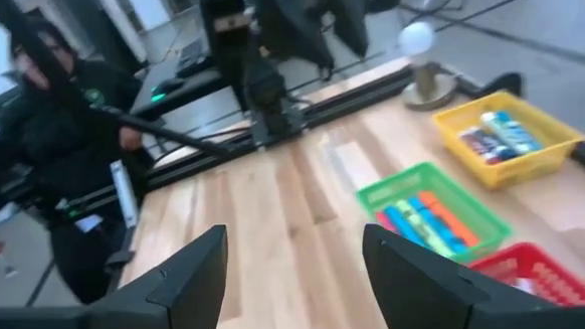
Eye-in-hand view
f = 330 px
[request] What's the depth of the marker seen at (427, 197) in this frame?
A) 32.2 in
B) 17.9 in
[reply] B) 17.9 in
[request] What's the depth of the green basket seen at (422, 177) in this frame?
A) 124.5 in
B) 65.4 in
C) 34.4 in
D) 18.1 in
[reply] D) 18.1 in
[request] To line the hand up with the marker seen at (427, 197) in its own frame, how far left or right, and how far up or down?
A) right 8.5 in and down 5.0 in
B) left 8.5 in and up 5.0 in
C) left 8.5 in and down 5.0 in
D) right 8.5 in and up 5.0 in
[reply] A) right 8.5 in and down 5.0 in
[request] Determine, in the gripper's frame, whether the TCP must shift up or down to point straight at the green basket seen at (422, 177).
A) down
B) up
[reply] A) down
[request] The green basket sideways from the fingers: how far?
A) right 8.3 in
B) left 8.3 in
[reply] A) right 8.3 in
